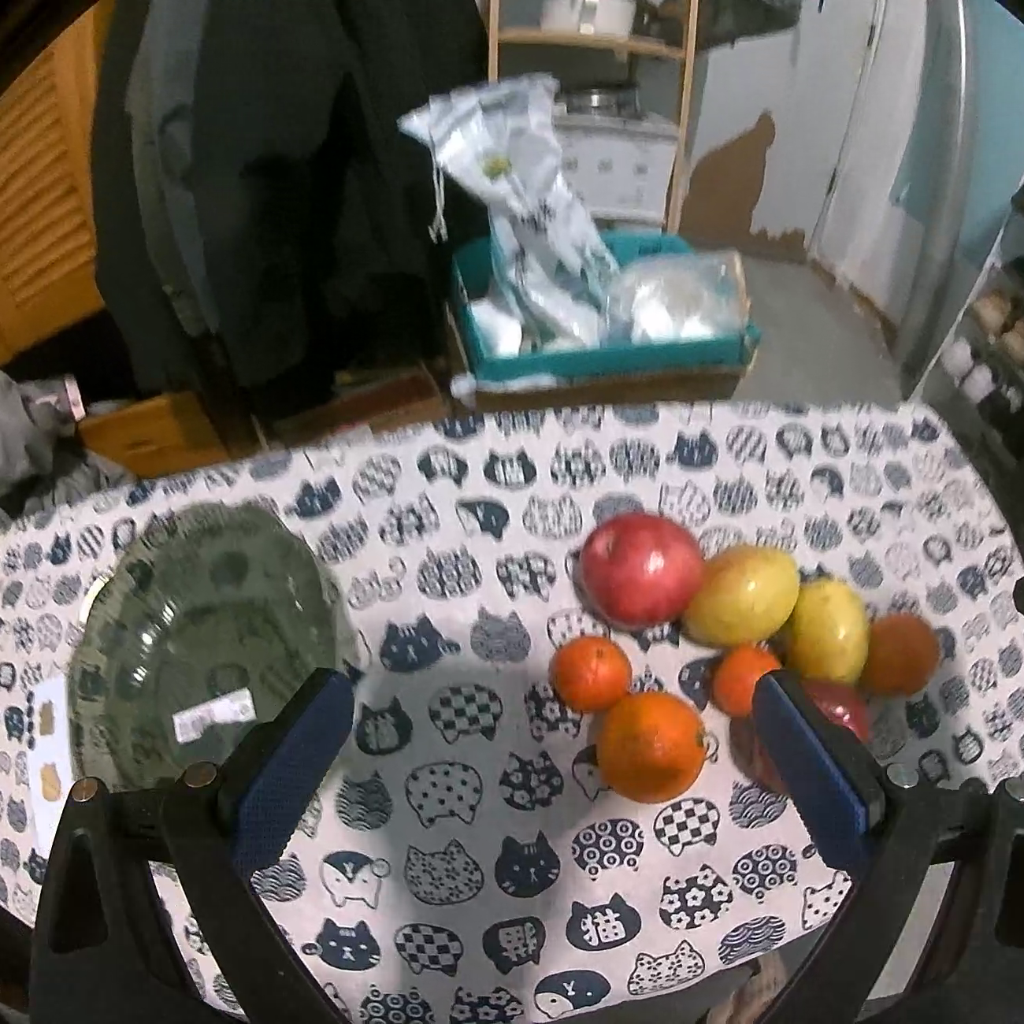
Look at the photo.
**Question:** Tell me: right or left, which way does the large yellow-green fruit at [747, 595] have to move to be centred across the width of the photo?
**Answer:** left

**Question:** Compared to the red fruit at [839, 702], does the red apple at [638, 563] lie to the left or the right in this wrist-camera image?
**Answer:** left

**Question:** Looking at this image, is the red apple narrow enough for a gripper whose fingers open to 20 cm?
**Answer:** yep

